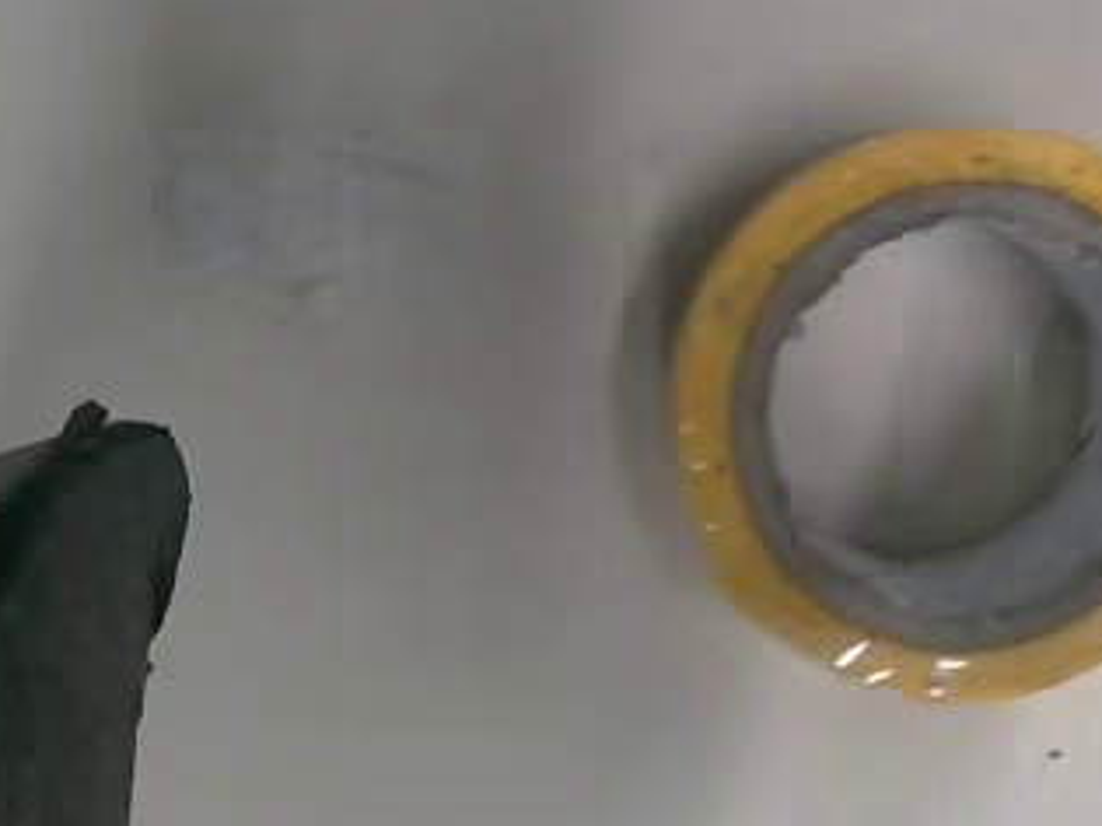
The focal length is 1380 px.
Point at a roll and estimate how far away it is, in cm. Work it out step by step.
Location: (918, 638)
Endpoints: (848, 675), (1047, 133)
Size in pixels = sqrt((1047 - 848)**2 + (675 - 133)**2) = 577 px
True size ~ 5.0 cm
Distance = focal length * true size / size in pixels = 1380 * 5.0 / 577 = 12.0 cm
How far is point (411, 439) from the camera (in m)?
0.13
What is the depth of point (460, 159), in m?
0.13
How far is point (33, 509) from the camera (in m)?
0.07
